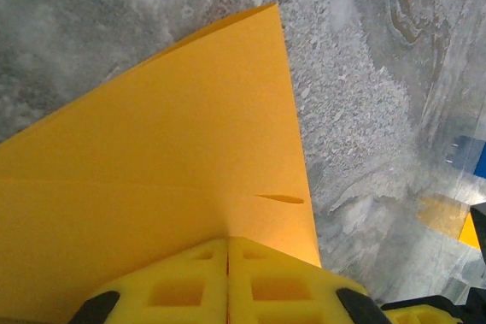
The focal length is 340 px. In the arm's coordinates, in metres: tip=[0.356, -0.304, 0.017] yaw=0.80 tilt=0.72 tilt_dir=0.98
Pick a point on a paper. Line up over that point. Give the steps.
Paper: at (160, 163)
Spot straight below the gripper: (221, 253)
Offset right in the picture ≈ -0.017 m
Offset up in the picture ≈ 0.033 m
Picture right, in the arm's axes = (cos(yaw), sin(yaw)) = (cos(0.80), sin(0.80)) = (0.697, 0.717)
Picture up, in the arm's axes = (-sin(yaw), cos(yaw)) = (-0.717, 0.697)
Move = offset right × picture right + offset up × picture up = -0.017 × (0.697, 0.717) + 0.033 × (-0.717, 0.697) = (-0.036, 0.011) m
Goal = tip + move = (0.356, -0.304) + (-0.036, 0.011) = (0.320, -0.293) m
Length of the move = √((-0.036)² + 0.011²) = 0.038 m
Lined up before the move (within 0.02 m)? 0.038 ≥ 0.02, so no
